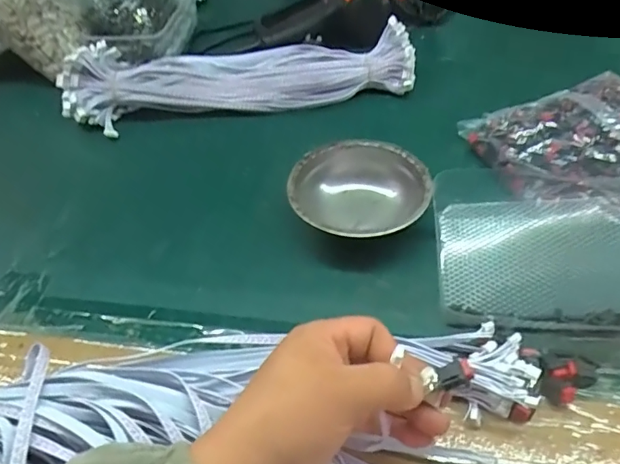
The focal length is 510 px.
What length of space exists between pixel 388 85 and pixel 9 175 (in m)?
0.554

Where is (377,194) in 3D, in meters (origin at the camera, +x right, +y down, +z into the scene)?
(0.069, -0.038, 0.518)

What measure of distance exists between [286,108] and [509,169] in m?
0.259

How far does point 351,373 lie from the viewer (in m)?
0.268

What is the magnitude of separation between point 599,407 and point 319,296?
0.718ft

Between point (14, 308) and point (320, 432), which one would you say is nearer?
point (320, 432)

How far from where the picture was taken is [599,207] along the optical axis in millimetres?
422

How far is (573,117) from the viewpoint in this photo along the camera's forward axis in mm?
493

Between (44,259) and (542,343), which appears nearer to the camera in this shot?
(542,343)

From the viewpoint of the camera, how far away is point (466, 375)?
0.279 meters

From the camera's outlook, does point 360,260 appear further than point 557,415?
Yes

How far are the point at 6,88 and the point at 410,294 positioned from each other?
2.048 feet

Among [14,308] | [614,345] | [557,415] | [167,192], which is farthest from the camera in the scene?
[167,192]

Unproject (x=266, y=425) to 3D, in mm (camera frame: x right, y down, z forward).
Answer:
(-22, 99, 259)

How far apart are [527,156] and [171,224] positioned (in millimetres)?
350

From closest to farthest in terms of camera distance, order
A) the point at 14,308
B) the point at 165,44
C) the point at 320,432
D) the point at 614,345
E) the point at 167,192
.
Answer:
the point at 320,432
the point at 614,345
the point at 14,308
the point at 167,192
the point at 165,44

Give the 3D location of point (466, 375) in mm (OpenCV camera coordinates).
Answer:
(86, 79, 279)

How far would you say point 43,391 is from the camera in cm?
31.8

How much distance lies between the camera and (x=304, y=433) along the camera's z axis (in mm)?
258

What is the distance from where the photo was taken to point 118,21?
0.623 meters

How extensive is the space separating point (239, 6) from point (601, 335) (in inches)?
28.96

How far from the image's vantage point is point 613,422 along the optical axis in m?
0.337

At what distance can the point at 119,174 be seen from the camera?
538 millimetres
